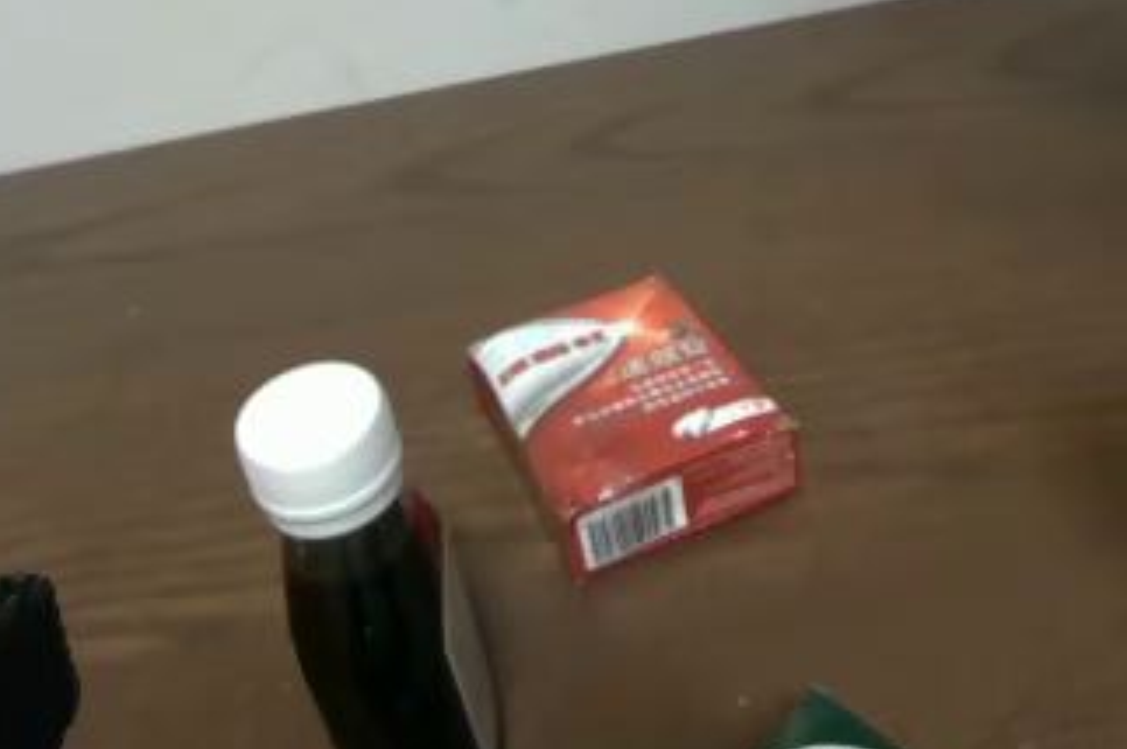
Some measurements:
Question: If the white cap located at (x=316, y=432) rested centered on top of the red box located at (x=645, y=432), would it hide the red box located at (x=645, y=432) from a camera looking straight down?
a: yes
b: no
Answer: b: no

Question: Which would take less wrapping paper to cover completely, the red box located at (x=645, y=432) or the white cap located at (x=316, y=432)?
a: the red box
b: the white cap
Answer: b: the white cap

